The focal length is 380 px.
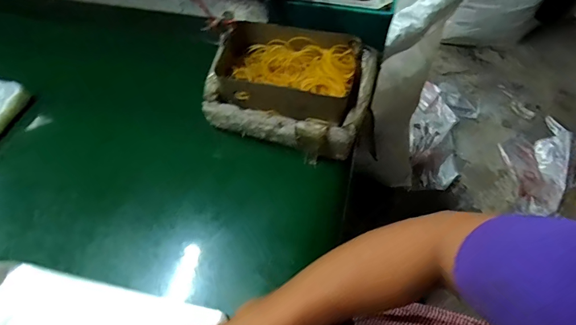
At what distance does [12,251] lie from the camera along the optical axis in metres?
0.429

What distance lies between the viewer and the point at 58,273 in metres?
0.413

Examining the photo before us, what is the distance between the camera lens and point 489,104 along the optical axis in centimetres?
130.5

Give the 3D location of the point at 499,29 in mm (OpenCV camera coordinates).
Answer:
(746, -467, 1326)

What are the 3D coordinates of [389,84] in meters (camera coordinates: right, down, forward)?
(0.254, -0.194, 0.939)

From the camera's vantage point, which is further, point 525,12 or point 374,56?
point 525,12

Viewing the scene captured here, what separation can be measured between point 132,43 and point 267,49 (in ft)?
0.692

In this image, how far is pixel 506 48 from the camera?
1357 mm

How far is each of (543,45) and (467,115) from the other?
51.3 centimetres

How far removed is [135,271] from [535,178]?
3.870 ft

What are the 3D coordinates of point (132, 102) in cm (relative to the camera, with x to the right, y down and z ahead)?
(-22.4, -8.7, 54.2)

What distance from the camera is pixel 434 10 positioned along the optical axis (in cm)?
79.9

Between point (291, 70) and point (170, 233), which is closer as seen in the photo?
point (170, 233)

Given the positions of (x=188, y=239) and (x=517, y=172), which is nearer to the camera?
(x=188, y=239)

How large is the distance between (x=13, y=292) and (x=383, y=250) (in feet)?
1.266

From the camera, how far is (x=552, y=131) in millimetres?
1248

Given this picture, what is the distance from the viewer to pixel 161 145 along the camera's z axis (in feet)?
1.654

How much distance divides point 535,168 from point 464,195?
0.772 ft

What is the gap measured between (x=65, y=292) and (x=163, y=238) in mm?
112

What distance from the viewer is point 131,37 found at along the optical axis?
0.565 m

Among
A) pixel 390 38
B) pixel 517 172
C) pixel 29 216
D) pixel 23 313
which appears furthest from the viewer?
pixel 517 172

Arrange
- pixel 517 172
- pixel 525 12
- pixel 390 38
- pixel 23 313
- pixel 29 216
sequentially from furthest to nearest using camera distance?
pixel 525 12 > pixel 517 172 > pixel 390 38 > pixel 29 216 > pixel 23 313

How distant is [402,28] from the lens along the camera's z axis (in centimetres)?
79.6
